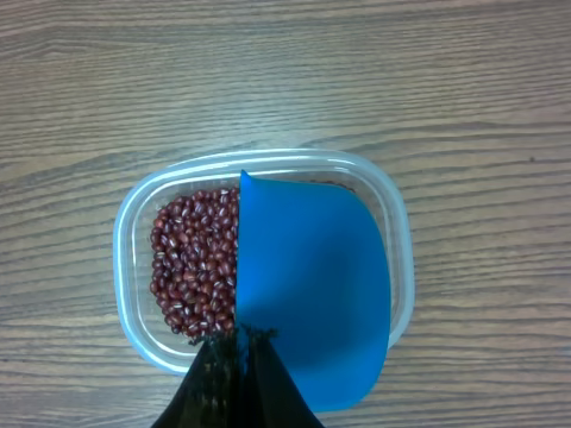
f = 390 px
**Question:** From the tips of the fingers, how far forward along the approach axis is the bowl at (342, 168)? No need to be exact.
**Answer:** 130 mm

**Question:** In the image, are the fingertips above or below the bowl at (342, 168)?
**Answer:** below

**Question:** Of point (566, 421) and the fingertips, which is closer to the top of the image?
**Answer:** the fingertips

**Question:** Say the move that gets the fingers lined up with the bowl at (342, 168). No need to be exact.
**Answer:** right 50 mm; up 6 mm

